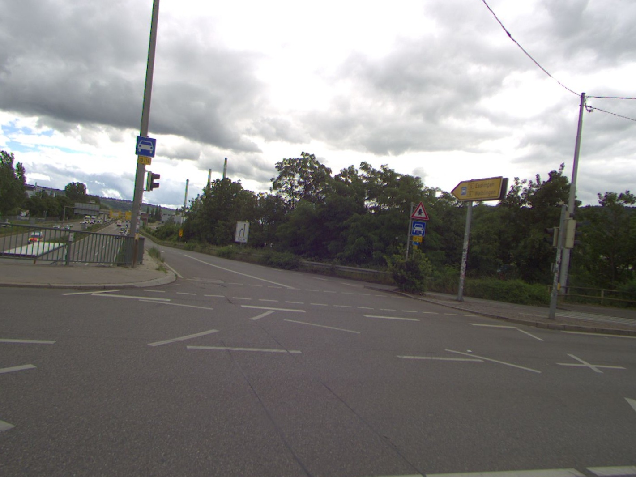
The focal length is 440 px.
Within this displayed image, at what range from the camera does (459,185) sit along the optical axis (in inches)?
741

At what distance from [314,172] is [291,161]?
4.70 metres

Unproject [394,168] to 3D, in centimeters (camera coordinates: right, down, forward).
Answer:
(559, -500, 3284)

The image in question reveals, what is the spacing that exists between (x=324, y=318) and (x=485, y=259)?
66.4 feet

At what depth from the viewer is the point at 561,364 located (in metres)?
7.40

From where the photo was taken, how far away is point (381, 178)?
3382 centimetres

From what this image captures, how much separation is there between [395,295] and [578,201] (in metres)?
17.0

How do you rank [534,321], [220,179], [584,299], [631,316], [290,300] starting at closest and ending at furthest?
[290,300] < [534,321] < [631,316] < [584,299] < [220,179]

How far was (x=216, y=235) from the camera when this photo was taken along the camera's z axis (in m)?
68.7

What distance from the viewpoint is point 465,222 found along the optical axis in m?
31.4

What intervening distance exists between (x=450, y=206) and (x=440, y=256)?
25.7 feet

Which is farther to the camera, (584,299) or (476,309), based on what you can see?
(584,299)

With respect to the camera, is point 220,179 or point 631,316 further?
point 220,179

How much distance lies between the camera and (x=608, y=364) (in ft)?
26.1

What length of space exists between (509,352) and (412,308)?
5572 mm

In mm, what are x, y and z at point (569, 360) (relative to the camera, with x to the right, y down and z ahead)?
(4392, 2051, 7837)

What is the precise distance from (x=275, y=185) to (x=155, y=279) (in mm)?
34968

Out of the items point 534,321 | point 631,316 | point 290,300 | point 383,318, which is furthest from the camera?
point 631,316

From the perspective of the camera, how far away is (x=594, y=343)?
10.6 meters

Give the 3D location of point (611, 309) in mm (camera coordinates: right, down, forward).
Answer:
(15160, 3517, 23239)

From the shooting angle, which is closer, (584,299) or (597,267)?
(584,299)

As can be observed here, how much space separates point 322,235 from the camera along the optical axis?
35.8 metres

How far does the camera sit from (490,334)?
10107 millimetres
